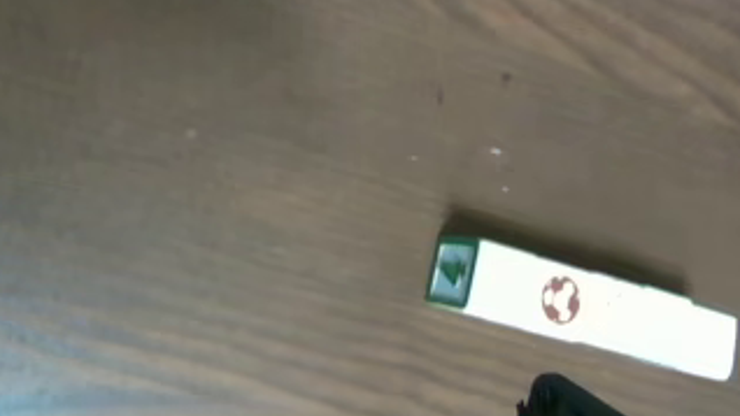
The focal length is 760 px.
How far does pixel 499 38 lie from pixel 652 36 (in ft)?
0.318

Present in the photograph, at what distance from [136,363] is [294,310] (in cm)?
6.6

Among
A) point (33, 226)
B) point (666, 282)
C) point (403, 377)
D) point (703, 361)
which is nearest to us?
point (33, 226)

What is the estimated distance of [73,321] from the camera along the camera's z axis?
0.262 metres

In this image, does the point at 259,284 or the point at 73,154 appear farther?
the point at 259,284

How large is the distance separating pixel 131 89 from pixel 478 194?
0.163 meters

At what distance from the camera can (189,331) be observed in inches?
11.23

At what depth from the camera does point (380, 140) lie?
12.90 inches

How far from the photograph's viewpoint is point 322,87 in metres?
0.314

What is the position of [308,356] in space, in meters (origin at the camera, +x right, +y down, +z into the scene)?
(-0.026, 0.060, 0.311)

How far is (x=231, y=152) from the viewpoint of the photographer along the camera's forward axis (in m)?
0.293

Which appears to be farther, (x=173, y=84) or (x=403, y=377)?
(x=403, y=377)

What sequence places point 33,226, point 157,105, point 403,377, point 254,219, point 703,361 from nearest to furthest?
point 33,226 → point 157,105 → point 254,219 → point 403,377 → point 703,361

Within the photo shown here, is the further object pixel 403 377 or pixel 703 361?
pixel 703 361

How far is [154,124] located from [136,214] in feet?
0.115

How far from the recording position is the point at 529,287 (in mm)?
327

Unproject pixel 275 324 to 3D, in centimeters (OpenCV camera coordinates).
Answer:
(-3.9, 4.6, 30.3)

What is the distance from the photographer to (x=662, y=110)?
412mm

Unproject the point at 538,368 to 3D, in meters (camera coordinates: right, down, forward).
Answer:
(0.074, 0.072, 0.370)

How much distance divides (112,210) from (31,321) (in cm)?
4.9

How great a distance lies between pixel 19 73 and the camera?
0.826 ft

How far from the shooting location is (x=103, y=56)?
26.7 centimetres

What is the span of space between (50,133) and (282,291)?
4.33 inches
